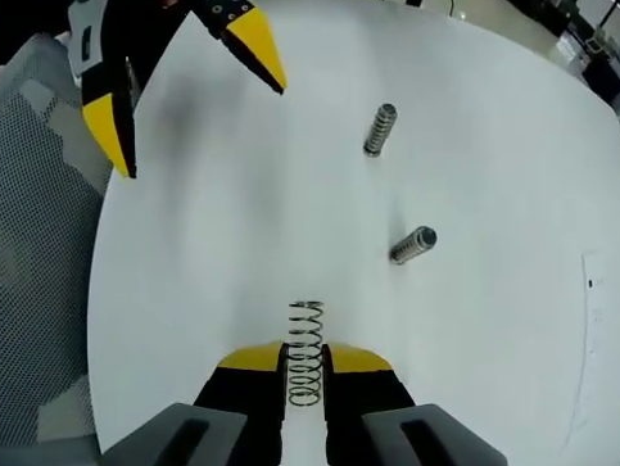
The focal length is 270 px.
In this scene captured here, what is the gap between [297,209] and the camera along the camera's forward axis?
0.218m

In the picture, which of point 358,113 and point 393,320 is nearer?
point 393,320

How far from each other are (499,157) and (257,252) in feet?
0.919

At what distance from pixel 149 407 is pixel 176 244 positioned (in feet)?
0.482

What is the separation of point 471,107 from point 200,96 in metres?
0.317

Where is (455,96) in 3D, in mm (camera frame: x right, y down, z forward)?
(179, -164, 268)

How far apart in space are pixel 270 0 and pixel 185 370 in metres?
0.505

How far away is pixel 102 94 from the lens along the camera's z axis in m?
0.100

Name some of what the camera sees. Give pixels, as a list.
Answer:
- loose spring (304,367)

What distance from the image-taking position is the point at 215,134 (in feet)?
0.774

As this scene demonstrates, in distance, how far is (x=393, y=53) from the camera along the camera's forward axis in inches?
11.15

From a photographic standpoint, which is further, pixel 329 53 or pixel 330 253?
pixel 329 53

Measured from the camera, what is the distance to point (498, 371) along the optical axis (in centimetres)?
18.5

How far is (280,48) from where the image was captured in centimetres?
27.6

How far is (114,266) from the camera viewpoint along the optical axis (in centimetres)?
19.7

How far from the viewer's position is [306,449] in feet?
0.540

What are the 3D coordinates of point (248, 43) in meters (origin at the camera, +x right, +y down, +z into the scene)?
(-0.032, -0.102, 0.117)

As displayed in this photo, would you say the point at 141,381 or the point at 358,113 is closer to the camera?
the point at 141,381
